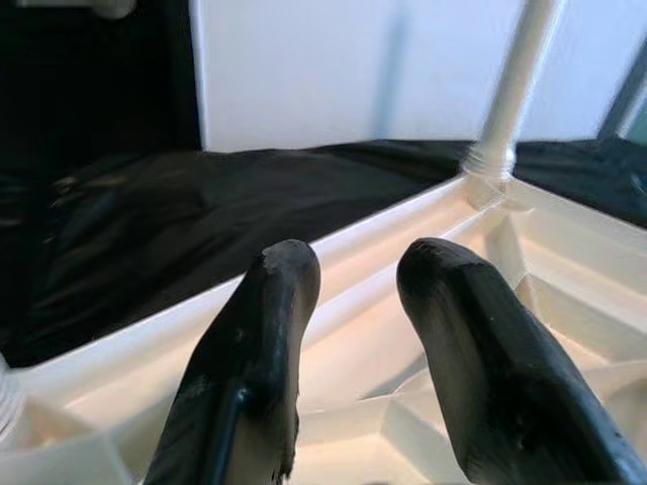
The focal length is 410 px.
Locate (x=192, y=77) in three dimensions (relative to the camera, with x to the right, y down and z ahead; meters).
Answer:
(-0.146, -0.182, 0.446)

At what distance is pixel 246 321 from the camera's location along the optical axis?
0.215 ft

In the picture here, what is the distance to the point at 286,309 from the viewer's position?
70 millimetres

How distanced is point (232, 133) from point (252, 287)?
43.3 cm

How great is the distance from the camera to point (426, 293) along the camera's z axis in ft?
0.273

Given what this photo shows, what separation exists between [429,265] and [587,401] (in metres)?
0.035

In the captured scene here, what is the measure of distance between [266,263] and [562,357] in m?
0.054

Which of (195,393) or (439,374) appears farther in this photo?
(439,374)

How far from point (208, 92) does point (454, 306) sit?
43.9 cm

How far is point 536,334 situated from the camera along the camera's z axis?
62 millimetres

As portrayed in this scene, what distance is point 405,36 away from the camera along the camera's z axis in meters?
0.509

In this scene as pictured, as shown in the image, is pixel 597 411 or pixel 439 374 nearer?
pixel 597 411

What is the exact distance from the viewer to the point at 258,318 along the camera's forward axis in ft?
0.215

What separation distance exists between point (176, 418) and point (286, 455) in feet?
0.067

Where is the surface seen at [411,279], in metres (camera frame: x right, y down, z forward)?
(0.019, 0.008, 0.090)

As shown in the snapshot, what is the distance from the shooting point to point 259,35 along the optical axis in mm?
438

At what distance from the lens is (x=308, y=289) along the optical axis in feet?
0.294

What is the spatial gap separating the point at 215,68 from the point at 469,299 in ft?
1.447

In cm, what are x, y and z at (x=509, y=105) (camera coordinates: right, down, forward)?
(19.9, -14.9, 43.7)

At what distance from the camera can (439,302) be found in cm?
7.6
